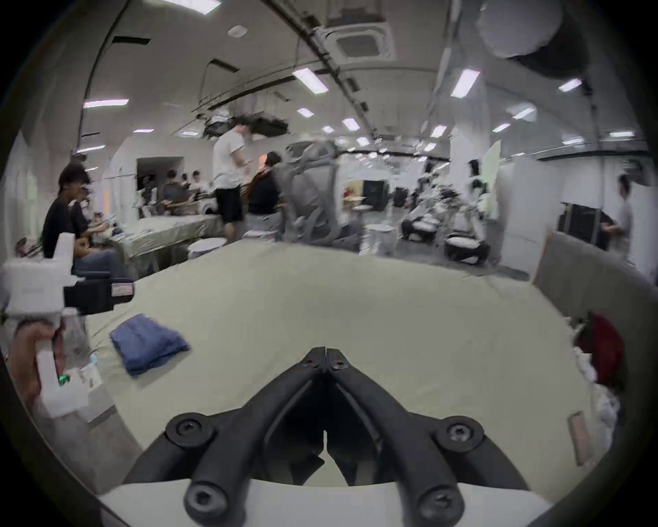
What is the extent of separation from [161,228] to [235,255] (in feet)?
3.597

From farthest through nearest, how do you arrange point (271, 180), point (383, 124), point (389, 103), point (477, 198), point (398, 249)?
point (383, 124) → point (389, 103) → point (398, 249) → point (477, 198) → point (271, 180)

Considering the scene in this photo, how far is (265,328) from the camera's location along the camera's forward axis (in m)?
0.486

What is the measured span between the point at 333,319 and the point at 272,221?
135.7cm

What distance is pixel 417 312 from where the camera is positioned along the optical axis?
1.882 ft

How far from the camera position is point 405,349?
0.428 meters

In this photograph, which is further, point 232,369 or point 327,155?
point 327,155

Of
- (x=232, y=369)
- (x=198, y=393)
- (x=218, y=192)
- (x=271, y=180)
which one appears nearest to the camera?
(x=198, y=393)

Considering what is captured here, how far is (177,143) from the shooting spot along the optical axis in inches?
172.78

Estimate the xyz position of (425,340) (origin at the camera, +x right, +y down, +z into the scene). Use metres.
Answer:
(0.256, 0.203, 0.453)

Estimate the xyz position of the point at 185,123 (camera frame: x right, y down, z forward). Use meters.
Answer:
(-4.871, -4.749, 4.248)

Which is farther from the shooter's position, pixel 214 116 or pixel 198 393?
pixel 214 116

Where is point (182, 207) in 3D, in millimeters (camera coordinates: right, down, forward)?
(-2415, -921, 2544)

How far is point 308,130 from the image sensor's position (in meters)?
6.380

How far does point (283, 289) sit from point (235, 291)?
0.178m

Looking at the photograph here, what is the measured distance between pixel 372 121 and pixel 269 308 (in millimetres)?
7891

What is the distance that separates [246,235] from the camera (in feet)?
5.466

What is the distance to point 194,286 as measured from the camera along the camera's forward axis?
0.662 m

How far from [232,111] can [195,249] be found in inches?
280.88

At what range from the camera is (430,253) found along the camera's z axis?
281.6cm

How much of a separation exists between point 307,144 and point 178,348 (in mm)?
1197

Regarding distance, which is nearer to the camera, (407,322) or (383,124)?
(407,322)

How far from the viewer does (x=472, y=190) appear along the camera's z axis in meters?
2.116
